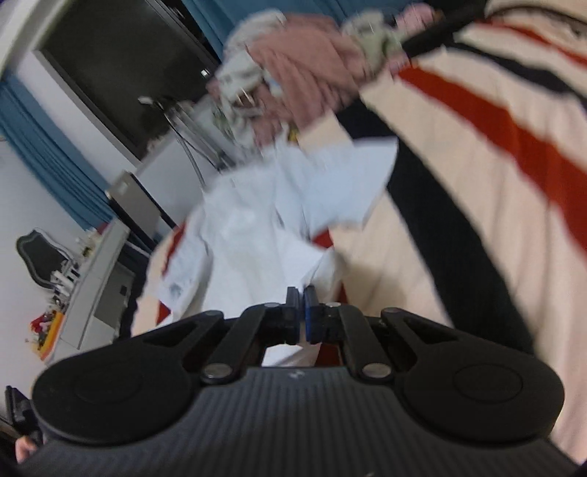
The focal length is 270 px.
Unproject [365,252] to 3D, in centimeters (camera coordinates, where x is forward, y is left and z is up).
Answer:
(37.9, -9.6, -3.6)

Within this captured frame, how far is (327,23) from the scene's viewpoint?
3.789 ft

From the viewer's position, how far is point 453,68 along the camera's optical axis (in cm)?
48.7

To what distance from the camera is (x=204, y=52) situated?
4.627 feet

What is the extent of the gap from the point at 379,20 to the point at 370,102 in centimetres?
100.9

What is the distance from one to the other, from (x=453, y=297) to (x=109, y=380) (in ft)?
1.03

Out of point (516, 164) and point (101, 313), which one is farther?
point (101, 313)

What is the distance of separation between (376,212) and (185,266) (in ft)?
1.49

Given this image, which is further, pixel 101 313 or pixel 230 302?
pixel 101 313

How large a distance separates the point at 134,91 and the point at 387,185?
1.84m

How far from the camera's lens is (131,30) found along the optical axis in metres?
1.18

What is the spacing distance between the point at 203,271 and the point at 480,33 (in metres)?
0.97

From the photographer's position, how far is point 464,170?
348mm

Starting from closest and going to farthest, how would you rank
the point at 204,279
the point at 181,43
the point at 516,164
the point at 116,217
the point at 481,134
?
the point at 516,164
the point at 481,134
the point at 204,279
the point at 181,43
the point at 116,217

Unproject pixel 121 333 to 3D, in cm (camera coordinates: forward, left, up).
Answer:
(60.4, 49.2, -29.6)

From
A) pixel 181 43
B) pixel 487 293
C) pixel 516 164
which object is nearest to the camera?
pixel 487 293

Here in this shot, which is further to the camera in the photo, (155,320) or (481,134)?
(155,320)

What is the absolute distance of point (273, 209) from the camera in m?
0.54

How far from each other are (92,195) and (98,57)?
1.02 m

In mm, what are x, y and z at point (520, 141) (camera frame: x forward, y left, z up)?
(294, -337, 130)

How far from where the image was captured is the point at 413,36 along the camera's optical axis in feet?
2.71

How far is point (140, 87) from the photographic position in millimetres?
1446

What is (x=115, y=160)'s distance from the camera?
1620mm
